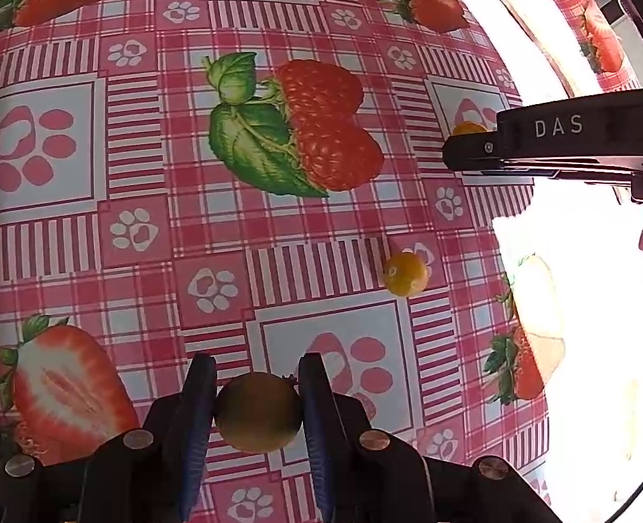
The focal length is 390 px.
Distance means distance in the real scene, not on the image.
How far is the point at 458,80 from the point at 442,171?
0.077 meters

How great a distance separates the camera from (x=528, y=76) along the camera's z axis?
0.265 metres

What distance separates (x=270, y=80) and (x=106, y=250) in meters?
0.113

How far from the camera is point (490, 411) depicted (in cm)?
19.1

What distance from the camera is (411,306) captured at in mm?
183

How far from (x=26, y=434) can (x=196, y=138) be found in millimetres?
147

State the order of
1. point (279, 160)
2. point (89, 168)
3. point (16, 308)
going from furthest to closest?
1. point (279, 160)
2. point (89, 168)
3. point (16, 308)

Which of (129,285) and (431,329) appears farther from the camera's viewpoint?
(431,329)

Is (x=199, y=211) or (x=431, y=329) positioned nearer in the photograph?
(x=199, y=211)

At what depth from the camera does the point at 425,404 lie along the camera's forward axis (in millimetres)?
177

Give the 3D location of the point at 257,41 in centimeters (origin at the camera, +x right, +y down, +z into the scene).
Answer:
(-3.0, -11.6, 18.2)

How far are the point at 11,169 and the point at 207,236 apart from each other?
0.312 feet

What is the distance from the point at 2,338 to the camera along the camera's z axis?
0.383ft

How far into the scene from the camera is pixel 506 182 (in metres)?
0.224

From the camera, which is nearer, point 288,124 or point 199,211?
point 199,211

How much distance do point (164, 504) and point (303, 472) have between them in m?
0.102

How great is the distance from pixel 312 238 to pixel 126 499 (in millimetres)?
132

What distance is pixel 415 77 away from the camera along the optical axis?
8.42 inches

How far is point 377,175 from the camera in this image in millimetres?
189

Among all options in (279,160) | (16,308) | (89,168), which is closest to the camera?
(16,308)

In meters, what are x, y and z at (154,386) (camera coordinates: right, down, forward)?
(-0.063, 0.049, 0.137)

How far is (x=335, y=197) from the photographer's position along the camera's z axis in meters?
0.179

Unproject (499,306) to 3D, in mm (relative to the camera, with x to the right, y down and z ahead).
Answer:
(100, 25, 204)
